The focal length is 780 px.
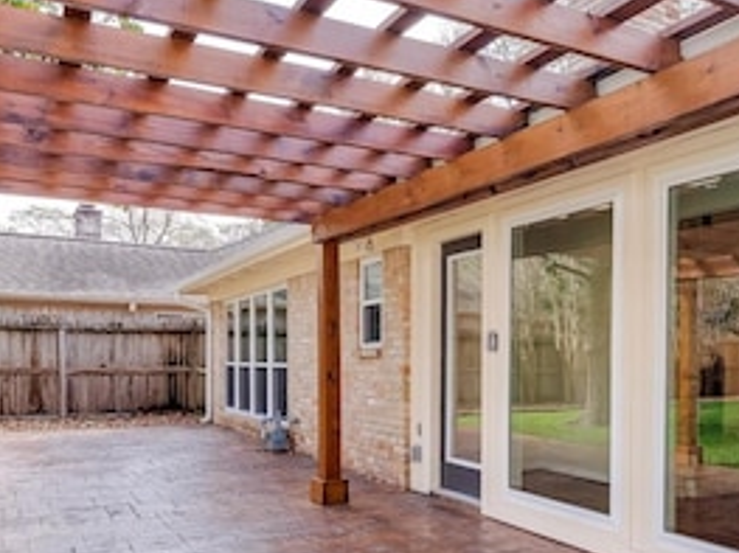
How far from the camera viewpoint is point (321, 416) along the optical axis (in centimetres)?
660

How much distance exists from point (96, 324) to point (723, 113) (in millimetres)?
13645

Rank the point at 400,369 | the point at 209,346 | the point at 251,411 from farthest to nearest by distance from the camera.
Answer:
the point at 209,346 → the point at 251,411 → the point at 400,369

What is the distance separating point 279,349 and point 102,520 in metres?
5.13

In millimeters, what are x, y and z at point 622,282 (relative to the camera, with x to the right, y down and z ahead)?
(1527, 39, 4519)

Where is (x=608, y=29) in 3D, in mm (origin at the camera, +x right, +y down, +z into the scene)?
(983, -985, 3181)

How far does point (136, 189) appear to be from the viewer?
6111 mm

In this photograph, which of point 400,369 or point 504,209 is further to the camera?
point 400,369

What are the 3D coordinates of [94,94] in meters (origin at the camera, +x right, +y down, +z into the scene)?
(-1.26, -0.83, 4.10)

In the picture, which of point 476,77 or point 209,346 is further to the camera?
point 209,346

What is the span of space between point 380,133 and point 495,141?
0.67 meters

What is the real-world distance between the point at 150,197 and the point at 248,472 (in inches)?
130

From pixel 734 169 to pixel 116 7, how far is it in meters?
2.91

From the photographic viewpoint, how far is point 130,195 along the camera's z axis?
621 centimetres

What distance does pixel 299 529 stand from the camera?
18.2ft

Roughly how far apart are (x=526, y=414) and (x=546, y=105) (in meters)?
2.55

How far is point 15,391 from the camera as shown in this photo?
580 inches

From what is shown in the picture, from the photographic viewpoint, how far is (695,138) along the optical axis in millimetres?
4062

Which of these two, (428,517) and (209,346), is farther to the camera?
(209,346)

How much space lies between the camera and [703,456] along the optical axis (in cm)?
541

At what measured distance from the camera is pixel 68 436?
1188 centimetres

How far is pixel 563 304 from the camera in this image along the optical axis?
5293mm

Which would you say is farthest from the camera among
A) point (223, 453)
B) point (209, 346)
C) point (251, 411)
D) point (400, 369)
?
point (209, 346)
